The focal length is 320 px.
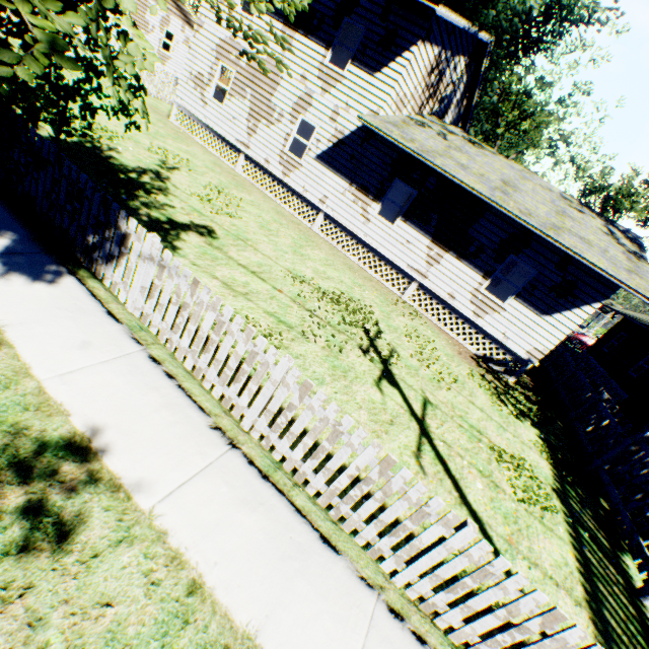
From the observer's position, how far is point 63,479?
279 centimetres

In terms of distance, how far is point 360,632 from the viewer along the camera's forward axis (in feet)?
10.0

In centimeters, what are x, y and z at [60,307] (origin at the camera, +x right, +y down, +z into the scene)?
(-338, -21, 415)

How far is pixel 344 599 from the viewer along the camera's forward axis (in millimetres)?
3207

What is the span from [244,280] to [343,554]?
18.7 feet

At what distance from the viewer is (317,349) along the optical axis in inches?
269

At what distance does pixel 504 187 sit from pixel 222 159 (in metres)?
12.5

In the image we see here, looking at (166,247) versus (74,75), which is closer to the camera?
(166,247)

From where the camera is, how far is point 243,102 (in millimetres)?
14578

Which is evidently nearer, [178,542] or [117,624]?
[117,624]

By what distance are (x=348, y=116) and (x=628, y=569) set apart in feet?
50.2

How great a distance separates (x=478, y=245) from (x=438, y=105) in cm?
892

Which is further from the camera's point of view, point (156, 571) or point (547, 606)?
point (547, 606)

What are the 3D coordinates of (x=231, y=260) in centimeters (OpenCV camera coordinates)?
(-229, -159, 799)

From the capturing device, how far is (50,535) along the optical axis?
2475 millimetres

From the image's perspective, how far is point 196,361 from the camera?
175 inches

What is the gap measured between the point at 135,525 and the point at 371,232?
12.3m

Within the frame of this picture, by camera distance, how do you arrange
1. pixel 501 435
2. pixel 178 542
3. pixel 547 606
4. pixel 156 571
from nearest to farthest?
pixel 156 571 < pixel 178 542 < pixel 547 606 < pixel 501 435

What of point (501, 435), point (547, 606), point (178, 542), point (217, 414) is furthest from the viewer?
point (501, 435)

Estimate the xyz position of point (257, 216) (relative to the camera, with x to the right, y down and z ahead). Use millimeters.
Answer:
(-2460, -3939, 11836)

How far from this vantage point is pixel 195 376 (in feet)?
14.9

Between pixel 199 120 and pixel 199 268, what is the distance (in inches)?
518

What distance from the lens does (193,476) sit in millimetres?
3379
